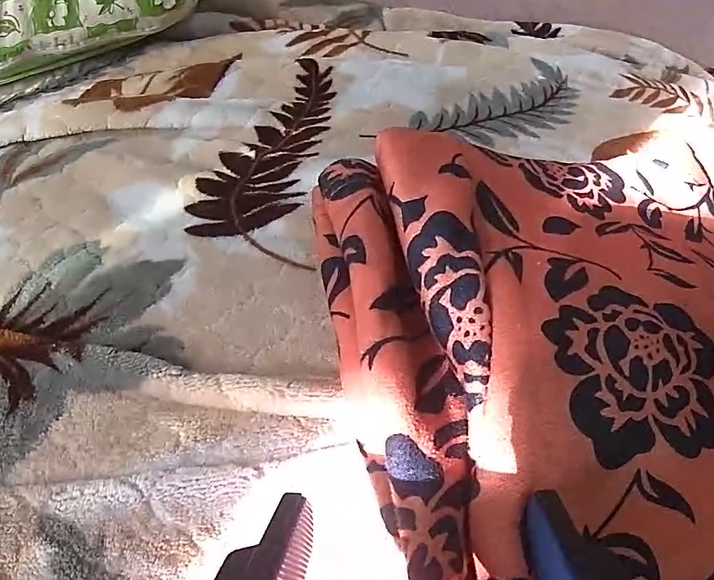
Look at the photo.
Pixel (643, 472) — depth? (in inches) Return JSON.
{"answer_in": 4.5}
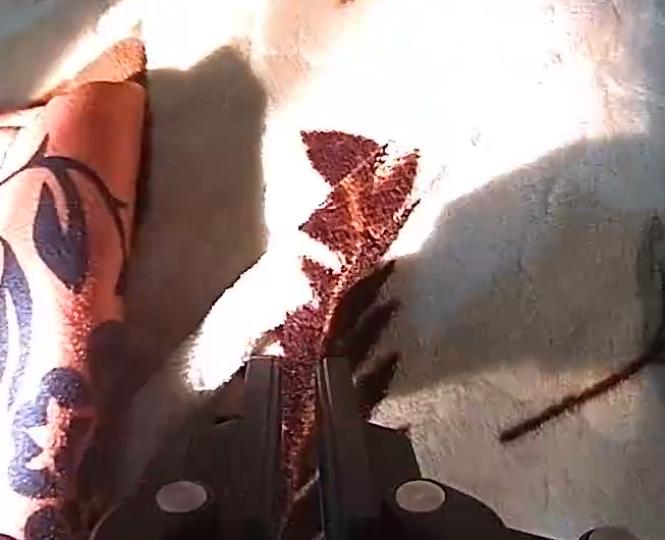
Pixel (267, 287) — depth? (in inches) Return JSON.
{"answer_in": 6.0}
